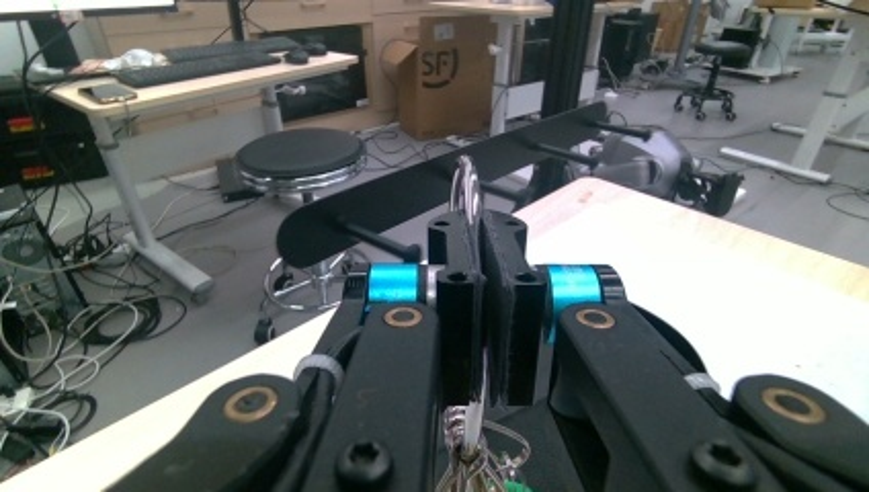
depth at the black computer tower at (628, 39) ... 3.43 m
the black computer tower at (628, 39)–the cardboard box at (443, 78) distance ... 1.88 m
